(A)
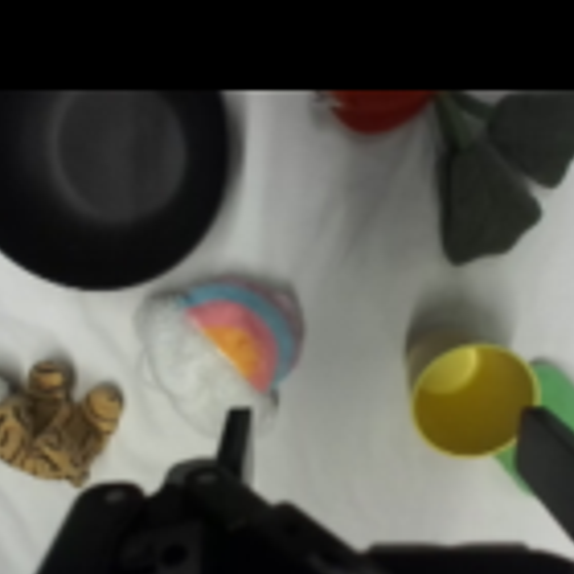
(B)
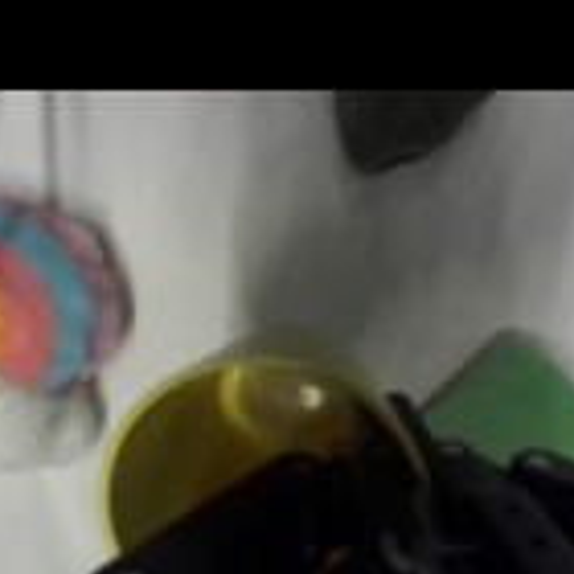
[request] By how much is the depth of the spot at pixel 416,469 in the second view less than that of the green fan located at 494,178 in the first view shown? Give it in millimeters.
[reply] 218mm
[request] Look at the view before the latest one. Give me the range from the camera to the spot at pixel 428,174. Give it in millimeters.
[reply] Approx. 361mm
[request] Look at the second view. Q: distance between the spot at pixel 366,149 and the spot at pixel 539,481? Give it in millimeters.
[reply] Approx. 142mm
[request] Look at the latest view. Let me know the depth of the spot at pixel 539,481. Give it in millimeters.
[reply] Approx. 103mm
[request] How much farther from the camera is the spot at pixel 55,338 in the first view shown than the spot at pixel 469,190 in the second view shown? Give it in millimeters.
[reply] 171mm
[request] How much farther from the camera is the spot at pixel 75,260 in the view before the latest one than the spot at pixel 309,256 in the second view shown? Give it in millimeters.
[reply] 109mm
